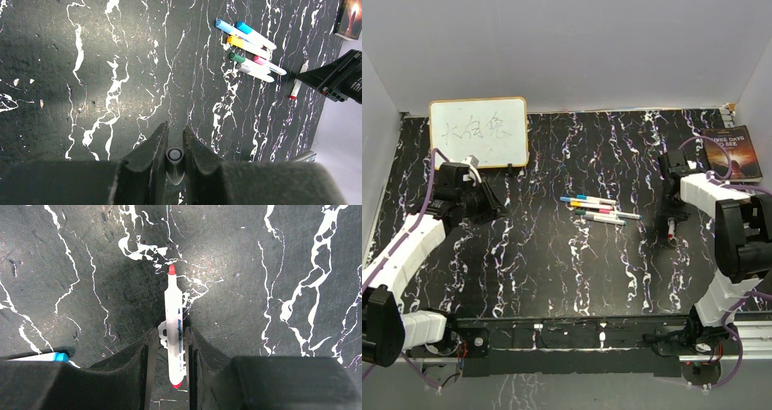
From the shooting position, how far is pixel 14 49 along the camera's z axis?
0.168 metres

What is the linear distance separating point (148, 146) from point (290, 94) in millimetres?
498

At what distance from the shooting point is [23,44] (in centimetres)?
17.0

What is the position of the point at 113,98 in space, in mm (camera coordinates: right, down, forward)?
(-80, -7, 230)

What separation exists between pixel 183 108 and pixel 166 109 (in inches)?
1.28

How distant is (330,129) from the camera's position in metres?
0.654

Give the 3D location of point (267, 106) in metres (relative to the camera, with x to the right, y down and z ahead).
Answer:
(0.213, 0.006, 0.435)

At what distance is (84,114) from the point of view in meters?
0.216

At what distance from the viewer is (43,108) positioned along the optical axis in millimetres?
192

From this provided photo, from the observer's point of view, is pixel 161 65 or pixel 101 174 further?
pixel 161 65

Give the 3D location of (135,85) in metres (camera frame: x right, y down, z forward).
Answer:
(-0.055, -0.025, 0.242)

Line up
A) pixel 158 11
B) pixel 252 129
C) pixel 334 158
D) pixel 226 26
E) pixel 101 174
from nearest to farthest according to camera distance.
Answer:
pixel 101 174 < pixel 158 11 < pixel 226 26 < pixel 252 129 < pixel 334 158

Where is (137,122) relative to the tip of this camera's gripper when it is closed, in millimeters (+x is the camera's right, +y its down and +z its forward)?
(-53, 6, 109)

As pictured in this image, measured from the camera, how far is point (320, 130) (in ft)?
2.197

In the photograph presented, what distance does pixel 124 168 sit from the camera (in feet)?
0.132

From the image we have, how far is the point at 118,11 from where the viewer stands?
207mm

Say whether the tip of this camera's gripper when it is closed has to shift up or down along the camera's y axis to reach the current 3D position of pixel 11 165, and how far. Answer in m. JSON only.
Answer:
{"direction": "down", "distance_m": 0.045}

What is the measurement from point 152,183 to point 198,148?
0.123 ft

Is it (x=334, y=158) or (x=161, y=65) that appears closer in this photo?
(x=161, y=65)

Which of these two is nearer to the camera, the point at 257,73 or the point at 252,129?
the point at 257,73

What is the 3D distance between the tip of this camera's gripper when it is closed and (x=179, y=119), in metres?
0.149

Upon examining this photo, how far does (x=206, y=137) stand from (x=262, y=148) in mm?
219

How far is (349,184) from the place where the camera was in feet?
2.083

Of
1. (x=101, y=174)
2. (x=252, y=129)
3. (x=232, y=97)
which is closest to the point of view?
(x=101, y=174)

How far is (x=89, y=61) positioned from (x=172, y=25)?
117mm

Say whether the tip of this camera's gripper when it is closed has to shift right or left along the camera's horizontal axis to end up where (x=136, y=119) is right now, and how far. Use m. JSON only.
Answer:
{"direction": "left", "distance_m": 0.054}

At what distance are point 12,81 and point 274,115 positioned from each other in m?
0.502
